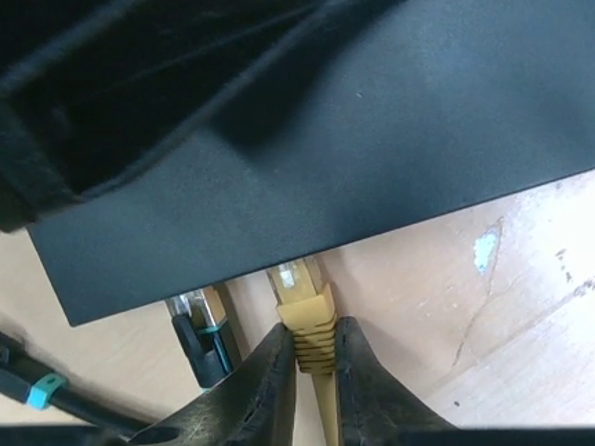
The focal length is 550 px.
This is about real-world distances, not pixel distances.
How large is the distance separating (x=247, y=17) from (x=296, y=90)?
31 mm

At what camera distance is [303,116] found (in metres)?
0.120

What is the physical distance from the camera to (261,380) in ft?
0.323

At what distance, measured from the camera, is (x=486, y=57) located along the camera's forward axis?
0.108 metres

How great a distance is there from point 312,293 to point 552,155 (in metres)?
0.064

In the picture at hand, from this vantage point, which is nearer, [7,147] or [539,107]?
[7,147]

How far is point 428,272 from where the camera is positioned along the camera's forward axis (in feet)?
0.470

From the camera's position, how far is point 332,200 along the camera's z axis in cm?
12.2

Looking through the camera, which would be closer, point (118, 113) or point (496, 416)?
point (118, 113)

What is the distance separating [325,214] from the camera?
12.4 cm

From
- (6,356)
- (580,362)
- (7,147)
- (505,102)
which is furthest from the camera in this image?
(6,356)

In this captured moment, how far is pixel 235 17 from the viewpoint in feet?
0.288

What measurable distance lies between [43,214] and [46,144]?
11 millimetres

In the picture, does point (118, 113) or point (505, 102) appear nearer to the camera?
point (118, 113)

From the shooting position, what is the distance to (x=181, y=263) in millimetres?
135

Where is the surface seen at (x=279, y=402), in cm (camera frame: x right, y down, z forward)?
(-0.3, 3.3, 9.9)

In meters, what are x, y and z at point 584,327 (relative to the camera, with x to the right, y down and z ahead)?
(0.075, 0.027, 0.135)

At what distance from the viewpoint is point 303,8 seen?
0.093m

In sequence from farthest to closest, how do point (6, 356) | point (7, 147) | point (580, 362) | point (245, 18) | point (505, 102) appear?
1. point (6, 356)
2. point (580, 362)
3. point (505, 102)
4. point (245, 18)
5. point (7, 147)

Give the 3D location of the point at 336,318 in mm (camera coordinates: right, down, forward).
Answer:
(10, 25, 143)

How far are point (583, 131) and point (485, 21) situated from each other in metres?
0.030

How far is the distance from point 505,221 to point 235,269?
0.069 m

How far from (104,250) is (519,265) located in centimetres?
10.6
